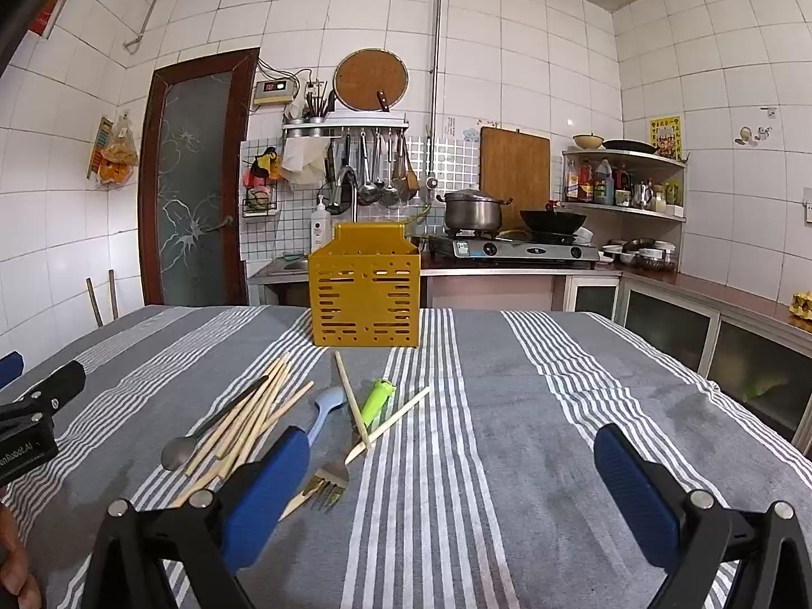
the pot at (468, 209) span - 23.1cm
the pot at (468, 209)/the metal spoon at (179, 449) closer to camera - the metal spoon
